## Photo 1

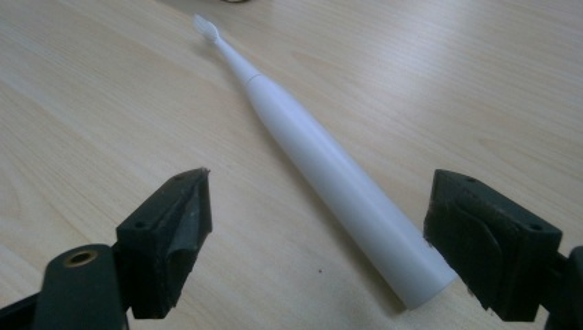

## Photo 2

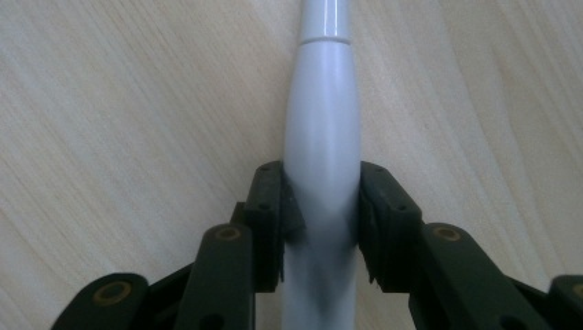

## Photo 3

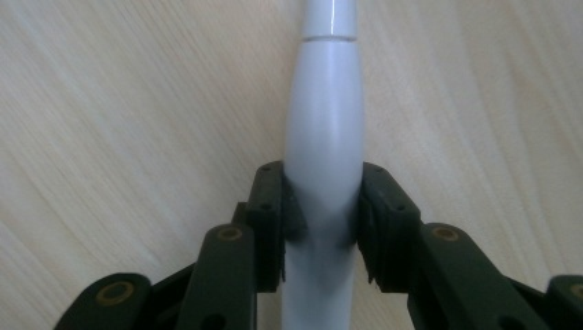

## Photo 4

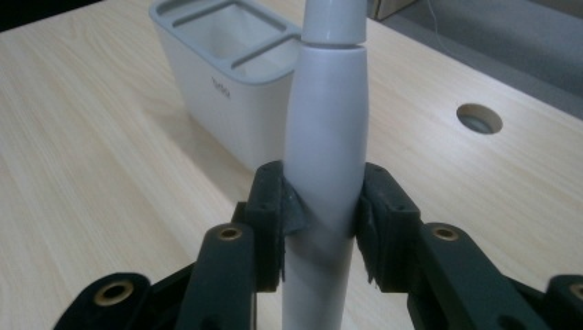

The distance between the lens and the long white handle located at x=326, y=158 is 3.2 inches.
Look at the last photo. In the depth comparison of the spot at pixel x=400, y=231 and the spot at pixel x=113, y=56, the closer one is the spot at pixel x=400, y=231.
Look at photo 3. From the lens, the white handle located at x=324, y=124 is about 3.2 inches away.
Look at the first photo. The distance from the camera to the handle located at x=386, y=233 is 5.2 inches.
